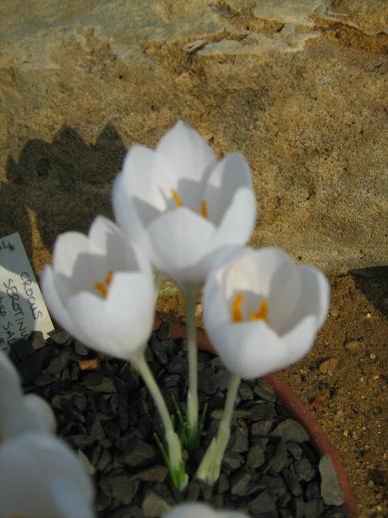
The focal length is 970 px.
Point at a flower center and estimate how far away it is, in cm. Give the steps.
Location: (253, 314)
Endpoints: (231, 308), (267, 312)
Size in the image = √((267 − 231)² + (312 − 308)²) = 36 px
Real size ≈ 1.0 cm
Distance from the camera = focal length × real size / size in the image = 970 × 1.0 / 36 = 26.9 cm
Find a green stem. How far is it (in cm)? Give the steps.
Location: (193, 365)
Endpoints: (191, 289), (193, 443)
Size in the image = √((193 − 191)² + (443 − 289)²) = 154 px
Real size ≈ 4.9 cm
Distance from the camera = focal length × real size / size in the image = 970 × 4.9 / 154 = 30.9 cm
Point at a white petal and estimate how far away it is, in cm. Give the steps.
Location: (129, 313)
Endpoints: (123, 358), (135, 273)
Size in the image = √((135 − 123)² + (358 − 273)²) = 86 px
Real size ≈ 2.3 cm
Distance from the camera = focal length × real size / size in the image = 970 × 2.3 / 86 = 25.9 cm
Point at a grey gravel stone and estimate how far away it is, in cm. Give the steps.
Location: (329, 482)
Endpoints: (323, 455), (334, 504)
Size in the image = √((334 − 323)² + (504 − 455)²) = 50 px
Real size ≈ 1.8 cm
Distance from the camera = focal length × real size / size in the image = 970 × 1.8 / 50 = 34.9 cm
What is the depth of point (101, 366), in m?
0.384
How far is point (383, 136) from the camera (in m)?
0.396
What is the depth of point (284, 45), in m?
0.371
